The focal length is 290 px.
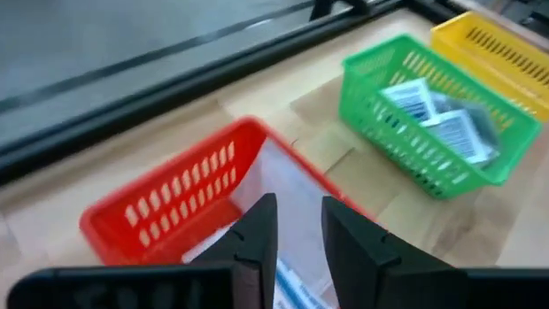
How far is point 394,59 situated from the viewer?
1.002 feet

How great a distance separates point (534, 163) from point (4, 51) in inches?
67.30

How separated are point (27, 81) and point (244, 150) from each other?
137.9cm

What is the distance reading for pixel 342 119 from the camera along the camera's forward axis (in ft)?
0.94

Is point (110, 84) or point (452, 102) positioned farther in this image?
point (110, 84)

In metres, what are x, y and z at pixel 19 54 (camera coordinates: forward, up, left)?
(1.198, 0.417, 1.065)

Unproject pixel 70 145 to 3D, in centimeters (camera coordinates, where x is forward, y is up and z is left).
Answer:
(20.6, 0.6, 14.7)

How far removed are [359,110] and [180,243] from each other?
182 mm

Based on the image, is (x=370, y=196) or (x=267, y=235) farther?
(x=370, y=196)

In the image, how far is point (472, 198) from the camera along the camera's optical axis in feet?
0.84

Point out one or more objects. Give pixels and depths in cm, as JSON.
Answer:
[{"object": "red bin", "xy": [169, 208], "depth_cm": 17.6}, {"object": "blue-striped packet", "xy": [297, 292], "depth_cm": 17.0}]

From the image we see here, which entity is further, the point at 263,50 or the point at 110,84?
the point at 110,84

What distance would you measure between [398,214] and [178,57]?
4.637 ft

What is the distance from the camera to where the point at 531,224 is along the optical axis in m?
0.25

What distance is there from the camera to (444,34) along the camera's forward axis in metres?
0.34

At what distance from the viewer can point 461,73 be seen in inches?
10.66

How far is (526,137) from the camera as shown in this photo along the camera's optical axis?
0.764ft

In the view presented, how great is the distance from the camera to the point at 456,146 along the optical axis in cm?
23.7
